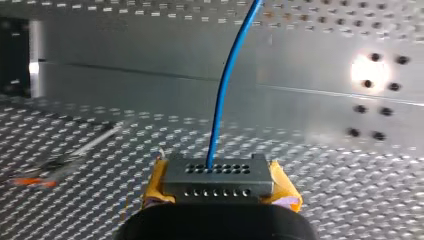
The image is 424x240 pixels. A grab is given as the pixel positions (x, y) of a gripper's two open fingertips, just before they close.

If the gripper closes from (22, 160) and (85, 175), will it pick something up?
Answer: Yes

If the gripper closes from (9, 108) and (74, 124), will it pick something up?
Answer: No

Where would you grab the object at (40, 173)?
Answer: [[51, 152], [55, 183]]

